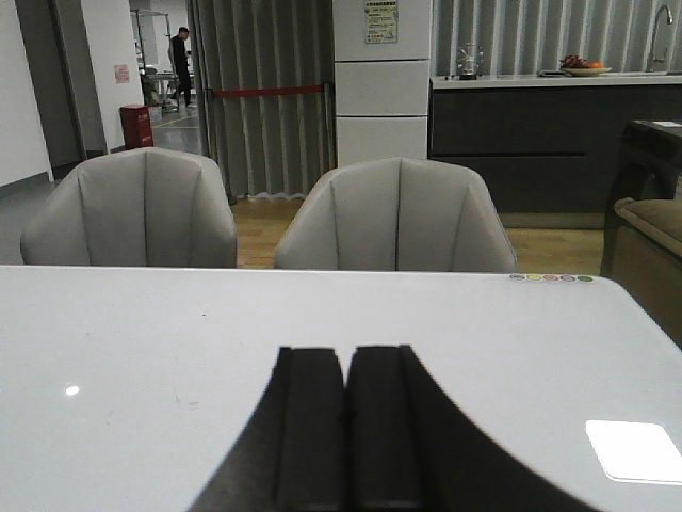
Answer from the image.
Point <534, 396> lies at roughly 612 millimetres from the camera.
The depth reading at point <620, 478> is 495 millimetres.
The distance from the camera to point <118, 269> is 996 millimetres.
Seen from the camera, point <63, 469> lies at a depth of 519 millimetres.
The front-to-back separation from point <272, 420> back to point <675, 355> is 595 millimetres.
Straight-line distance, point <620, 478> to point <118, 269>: 860 millimetres.
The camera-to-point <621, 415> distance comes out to 578 millimetres.
